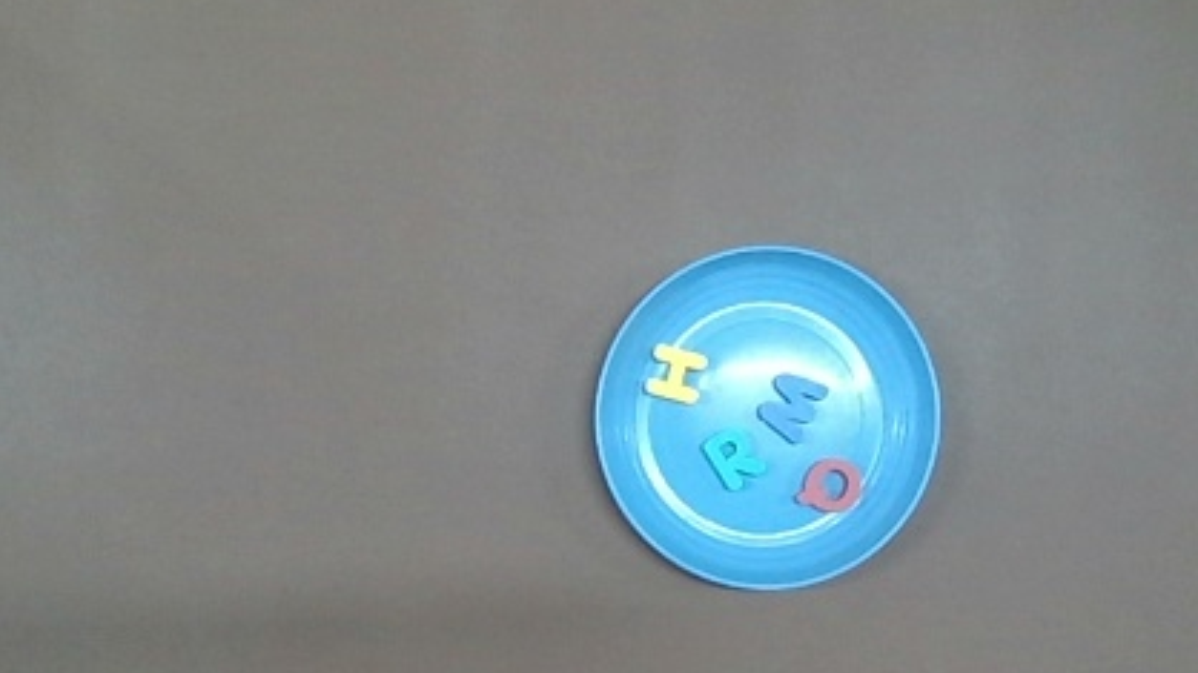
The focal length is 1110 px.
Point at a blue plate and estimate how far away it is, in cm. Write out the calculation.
Pixel: (766, 416)
Edges: (597, 418), (938, 418)
Size in the image = 938 - 597 = 341 px
True size ≈ 19.6 cm
Depth = focal length · true size / size in the image = 1110 · 19.6 / 341 = 63.8 cm
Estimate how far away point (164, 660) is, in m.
0.676
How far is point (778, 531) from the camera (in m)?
0.656
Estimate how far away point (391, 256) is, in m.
0.659
